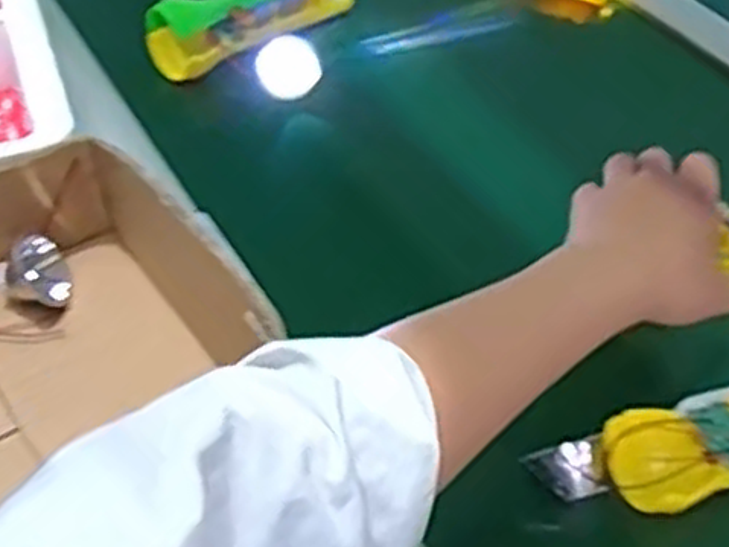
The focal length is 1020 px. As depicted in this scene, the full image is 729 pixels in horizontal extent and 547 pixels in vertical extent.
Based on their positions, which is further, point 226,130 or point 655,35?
point 655,35

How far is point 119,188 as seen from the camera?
0.539 meters

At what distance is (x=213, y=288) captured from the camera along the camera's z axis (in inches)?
18.74

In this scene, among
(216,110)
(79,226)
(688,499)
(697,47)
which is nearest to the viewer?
(688,499)

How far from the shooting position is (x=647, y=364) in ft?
2.030

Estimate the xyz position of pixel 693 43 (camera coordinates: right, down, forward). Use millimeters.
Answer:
(260, -182, 802)

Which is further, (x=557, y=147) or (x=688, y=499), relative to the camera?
(x=557, y=147)

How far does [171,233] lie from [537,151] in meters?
0.415

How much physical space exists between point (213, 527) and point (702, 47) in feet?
2.141

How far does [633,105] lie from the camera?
84.4cm

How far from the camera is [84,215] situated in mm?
577

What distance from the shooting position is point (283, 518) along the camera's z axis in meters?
0.307

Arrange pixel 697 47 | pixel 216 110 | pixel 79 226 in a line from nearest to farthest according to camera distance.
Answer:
pixel 79 226 < pixel 216 110 < pixel 697 47

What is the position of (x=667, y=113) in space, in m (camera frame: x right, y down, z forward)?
(0.249, -0.132, 0.836)

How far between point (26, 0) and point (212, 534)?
1.546 feet

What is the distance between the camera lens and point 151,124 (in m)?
0.751

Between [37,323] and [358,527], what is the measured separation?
29.8 cm

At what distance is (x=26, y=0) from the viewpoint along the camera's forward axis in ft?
2.105

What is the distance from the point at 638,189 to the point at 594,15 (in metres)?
0.348

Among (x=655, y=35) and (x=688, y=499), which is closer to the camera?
(x=688, y=499)

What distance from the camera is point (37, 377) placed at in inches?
21.30

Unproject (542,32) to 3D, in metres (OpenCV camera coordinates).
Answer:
(0.147, -0.198, 0.835)

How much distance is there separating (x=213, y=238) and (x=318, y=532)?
0.707 ft
